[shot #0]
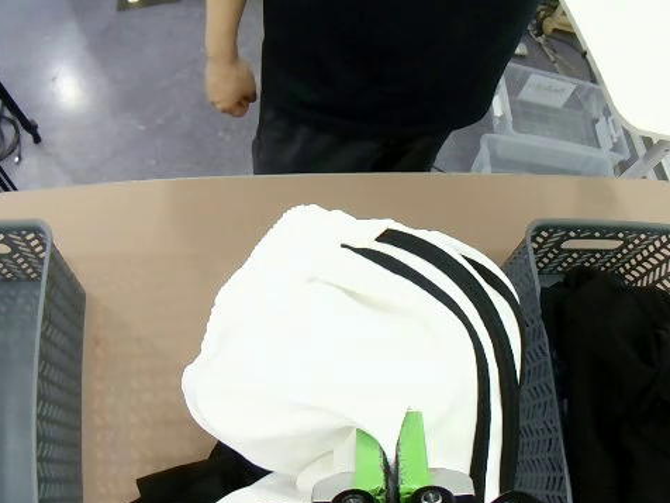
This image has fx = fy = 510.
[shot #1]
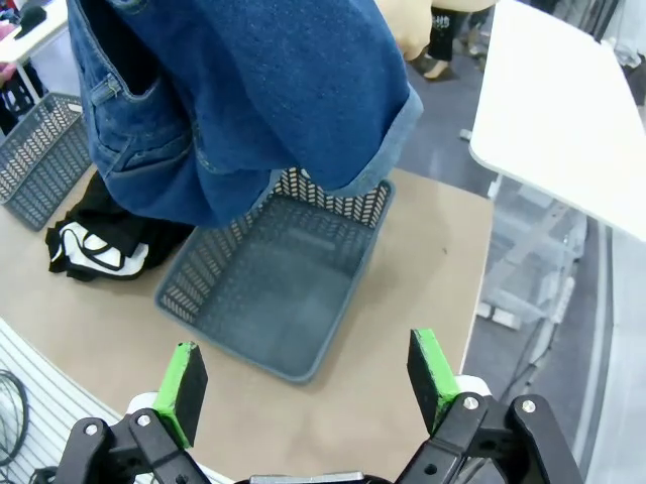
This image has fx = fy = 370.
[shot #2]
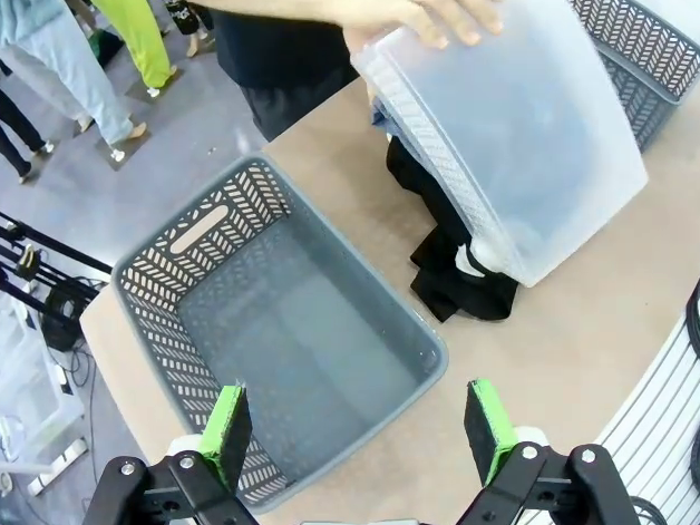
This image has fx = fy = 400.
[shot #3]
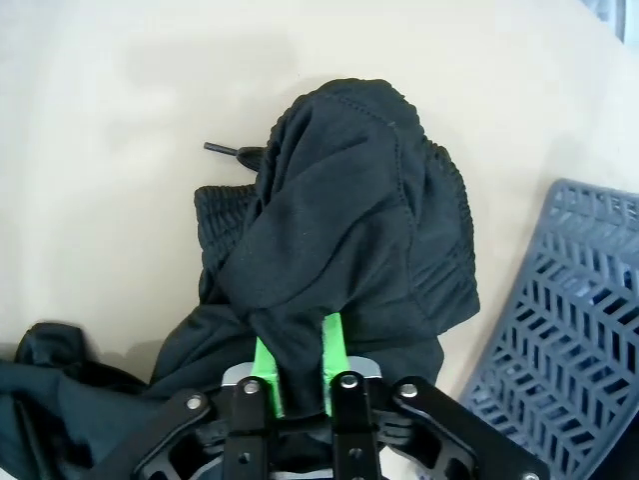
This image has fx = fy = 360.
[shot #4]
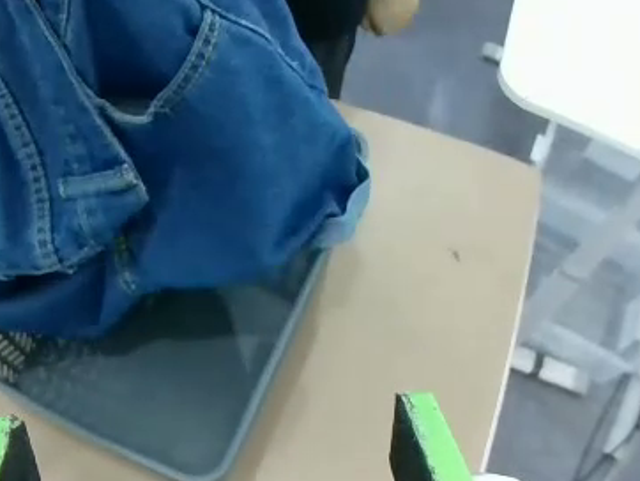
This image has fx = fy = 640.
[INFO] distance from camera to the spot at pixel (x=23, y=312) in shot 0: 48 cm
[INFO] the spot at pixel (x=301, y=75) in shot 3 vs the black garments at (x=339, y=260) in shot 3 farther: The spot at pixel (x=301, y=75) in shot 3
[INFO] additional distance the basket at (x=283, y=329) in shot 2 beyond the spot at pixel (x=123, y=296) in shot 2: 8 cm
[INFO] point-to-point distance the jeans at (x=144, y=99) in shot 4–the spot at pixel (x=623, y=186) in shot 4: 180 cm
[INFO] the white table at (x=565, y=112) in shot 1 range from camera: 82 cm
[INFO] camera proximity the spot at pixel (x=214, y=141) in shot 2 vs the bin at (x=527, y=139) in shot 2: The bin at (x=527, y=139) in shot 2
